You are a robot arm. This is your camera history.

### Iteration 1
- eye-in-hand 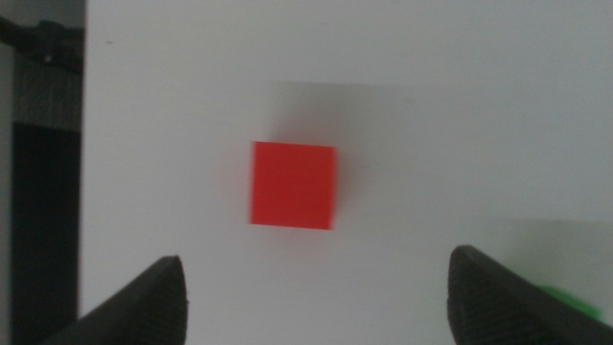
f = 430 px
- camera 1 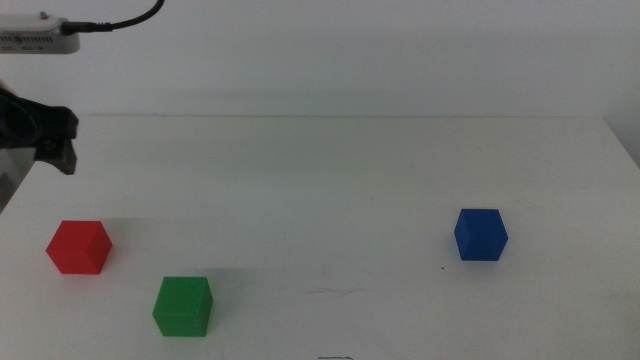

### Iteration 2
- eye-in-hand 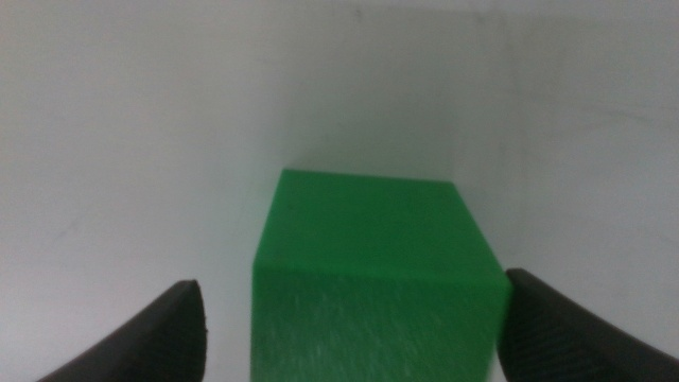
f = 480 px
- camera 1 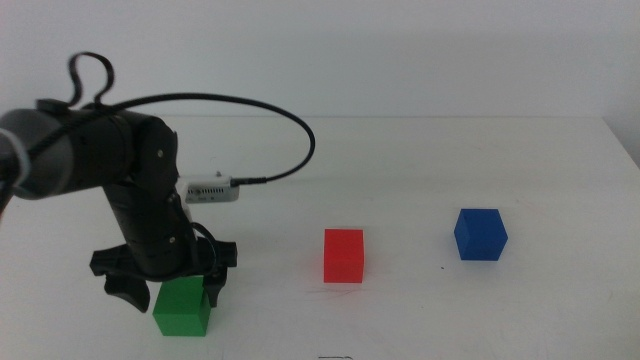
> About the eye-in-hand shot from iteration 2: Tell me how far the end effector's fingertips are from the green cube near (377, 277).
About 2.7 centimetres
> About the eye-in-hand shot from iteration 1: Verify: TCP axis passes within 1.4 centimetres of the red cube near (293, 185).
No
